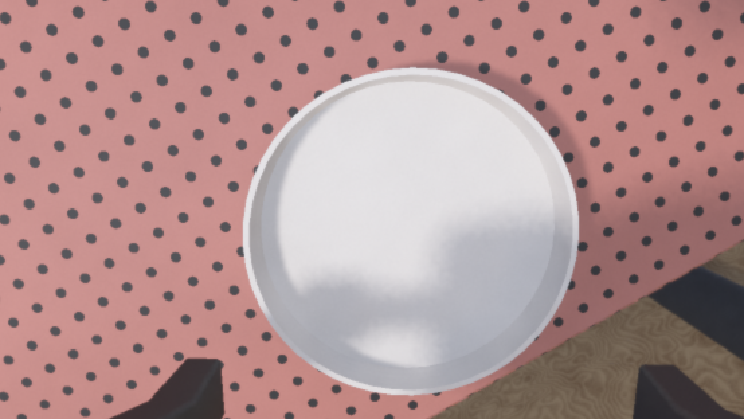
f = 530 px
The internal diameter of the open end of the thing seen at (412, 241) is 96mm.
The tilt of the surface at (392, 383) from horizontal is 84°.
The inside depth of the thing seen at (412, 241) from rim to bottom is 12mm.
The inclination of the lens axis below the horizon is 78°.
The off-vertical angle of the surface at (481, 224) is 90°.
